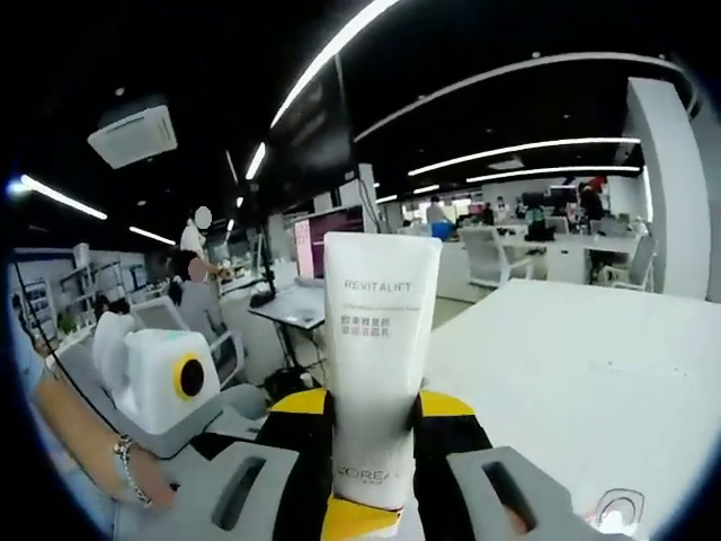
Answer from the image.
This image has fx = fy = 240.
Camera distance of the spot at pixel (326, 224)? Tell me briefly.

Around 73.2 cm.

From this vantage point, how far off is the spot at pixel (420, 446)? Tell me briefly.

About 6.3 cm.

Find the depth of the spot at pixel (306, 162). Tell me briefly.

It's 60.0 cm away.

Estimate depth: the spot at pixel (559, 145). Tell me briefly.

Close to 317.9 cm.

